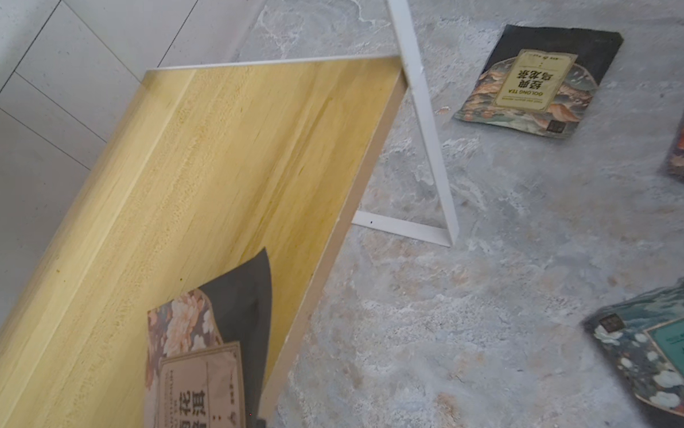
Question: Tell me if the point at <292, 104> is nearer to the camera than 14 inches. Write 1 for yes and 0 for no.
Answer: 1

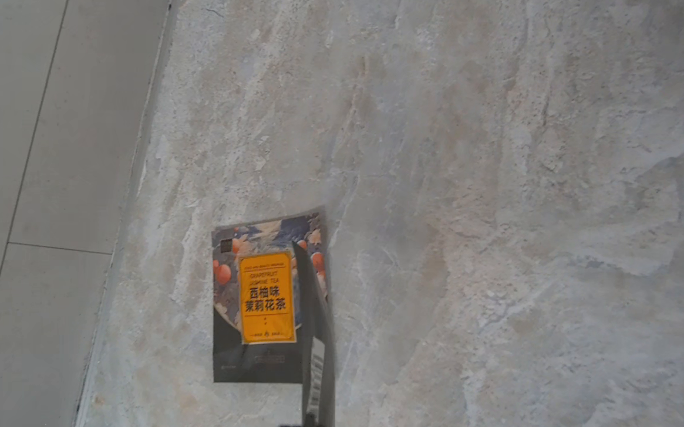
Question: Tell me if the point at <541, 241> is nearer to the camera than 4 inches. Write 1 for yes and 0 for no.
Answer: 0

